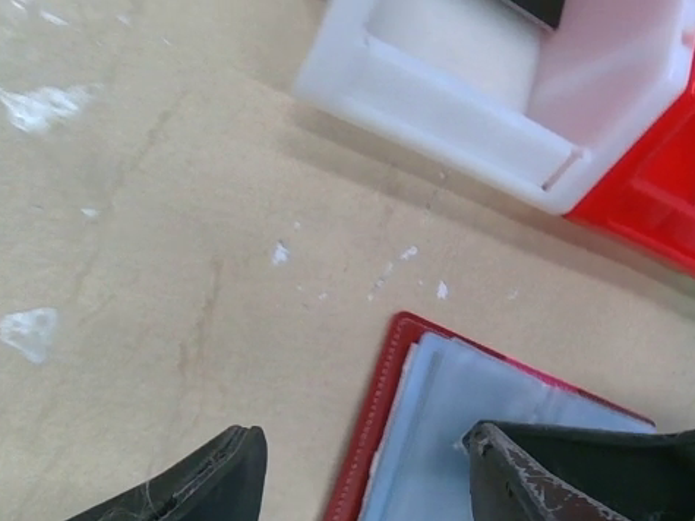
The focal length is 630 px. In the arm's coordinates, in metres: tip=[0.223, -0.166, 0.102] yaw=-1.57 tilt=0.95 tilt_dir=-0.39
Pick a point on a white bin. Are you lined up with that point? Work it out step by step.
White bin: at (514, 130)
Going straight down, the gripper lands at: (253, 406)
Gap right in the image ≈ 0.078 m
Gap up in the image ≈ 0.100 m
Image right, in the arm's axes = (cos(yaw), sin(yaw)) = (cos(-1.57), sin(-1.57)) = (0.001, -1.000)
Image up, in the arm's axes = (-sin(yaw), cos(yaw)) = (1.000, 0.001)
Move = gap right * image right + gap up * image up = 0.078 * (0.001, -1.000) + 0.100 * (1.000, 0.001) = (0.100, -0.078) m
New position = tip + move = (0.223, -0.166) + (0.100, -0.078) = (0.323, -0.244) m
Length of the move = sqrt(0.100^2 + (-0.078)^2) = 0.127 m
Lined up (within 0.02 m)? 0.127 >= 0.02, so no
